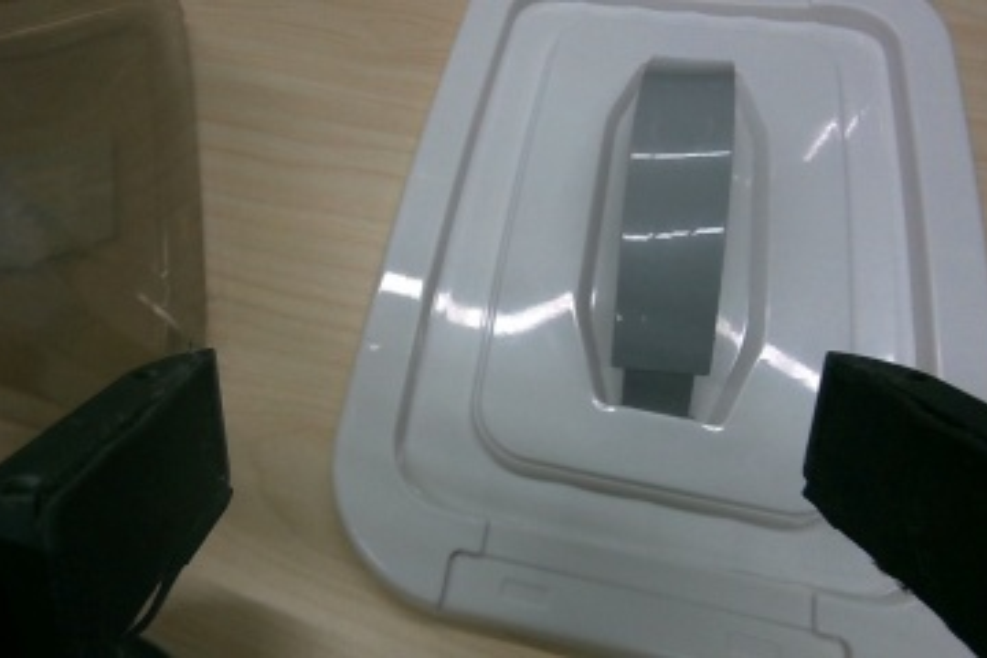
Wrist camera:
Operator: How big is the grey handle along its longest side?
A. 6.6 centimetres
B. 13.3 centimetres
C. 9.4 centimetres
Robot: C. 9.4 centimetres
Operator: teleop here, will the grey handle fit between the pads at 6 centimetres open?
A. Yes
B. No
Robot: A. Yes
